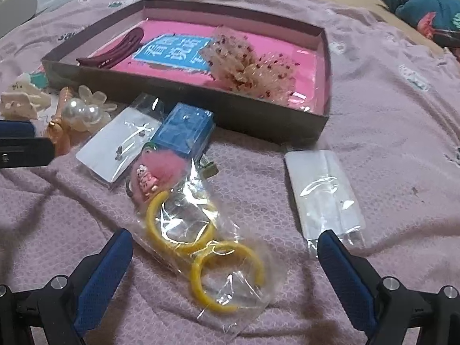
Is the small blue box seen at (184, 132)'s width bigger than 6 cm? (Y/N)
N.
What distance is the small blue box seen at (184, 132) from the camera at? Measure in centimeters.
Around 15.5 cm.
